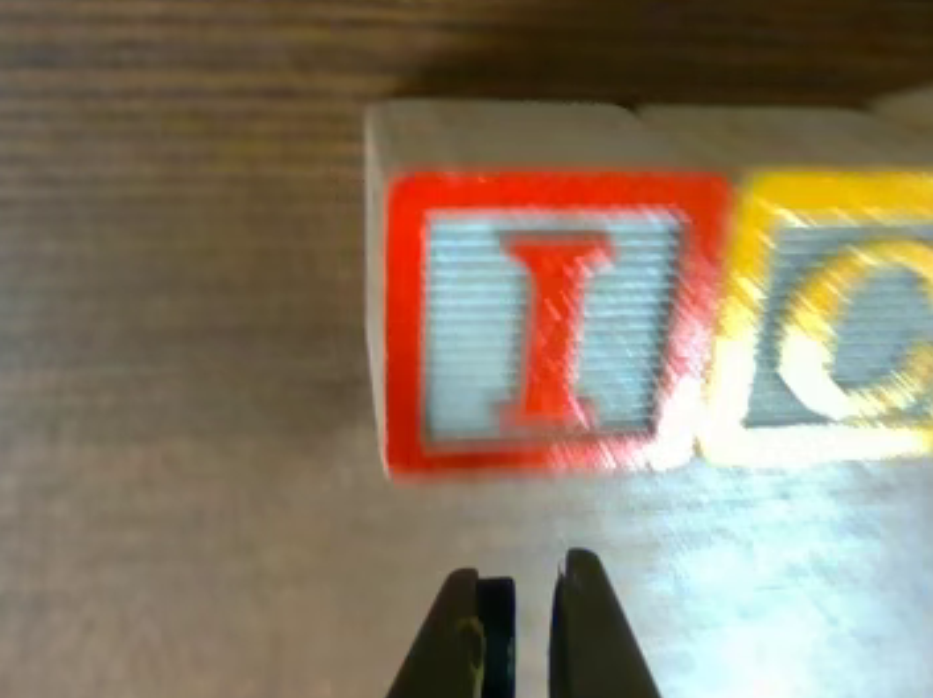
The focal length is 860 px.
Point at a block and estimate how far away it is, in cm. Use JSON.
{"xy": [548, 220], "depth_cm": 7.1}
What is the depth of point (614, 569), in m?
0.129
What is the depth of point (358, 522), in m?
0.117
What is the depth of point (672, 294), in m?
0.076
